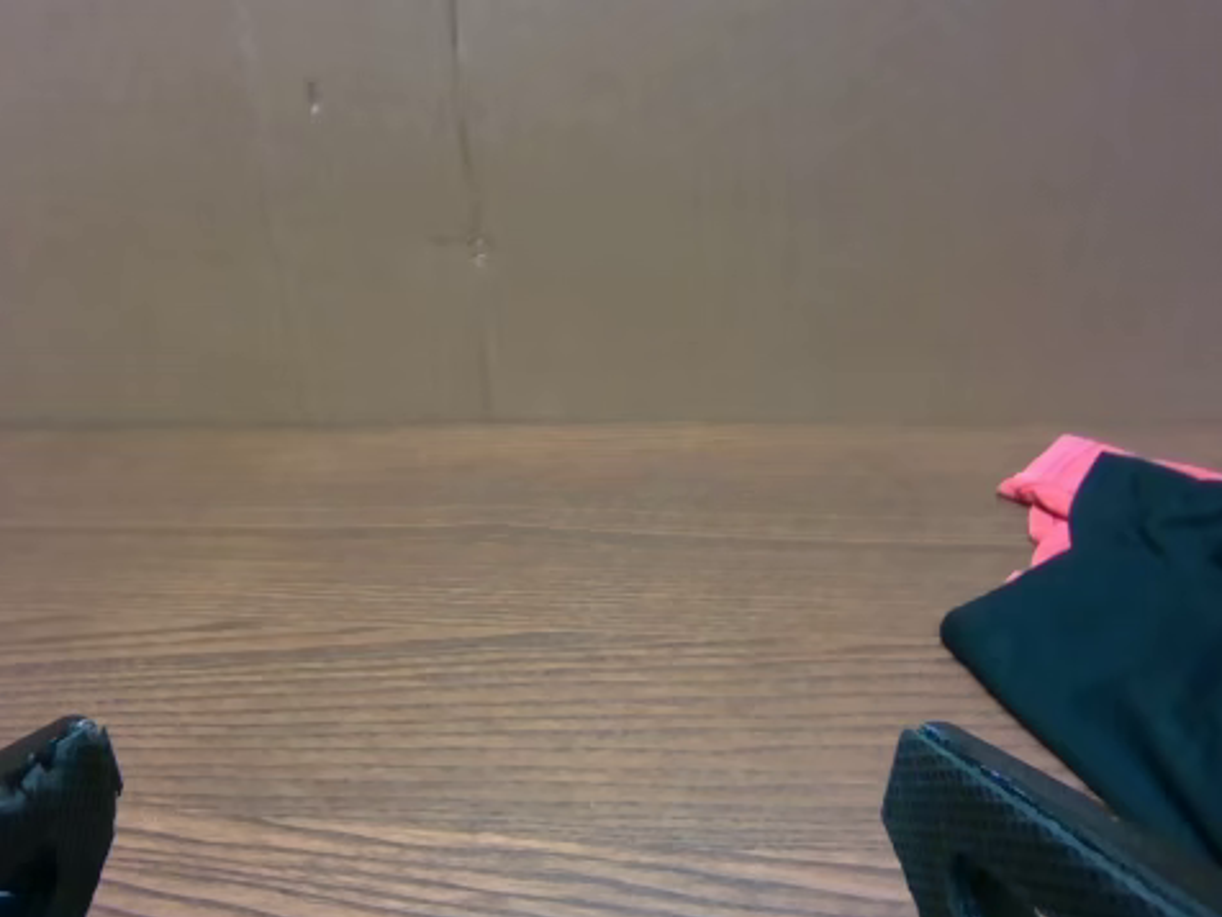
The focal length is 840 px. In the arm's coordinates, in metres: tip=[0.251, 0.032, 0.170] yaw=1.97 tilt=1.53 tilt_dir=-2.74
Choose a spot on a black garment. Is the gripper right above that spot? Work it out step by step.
Black garment: at (1151, 646)
Going straight down, the gripper lands: below the picture
Gap right in the picture ≈ 0.257 m
Gap up in the picture ≈ 0.202 m
Picture right, in the arm's axes = (cos(yaw), sin(yaw)) = (cos(1.97), sin(1.97)) = (-0.389, 0.921)
Picture up, in the arm's axes = (-sin(yaw), cos(yaw)) = (-0.921, -0.389)
Move = gap right × picture right + gap up × picture up = 0.257 × (-0.389, 0.921) + 0.202 × (-0.921, -0.389) = (-0.286, 0.158) m
Target = tip + move = (0.251, 0.032) + (-0.286, 0.158) = (-0.035, 0.190) m
Distance to move = √((-0.286)² + 0.158²) = 0.327 m
Lined up (within 0.02 m)? 0.327 ≥ 0.02, so no
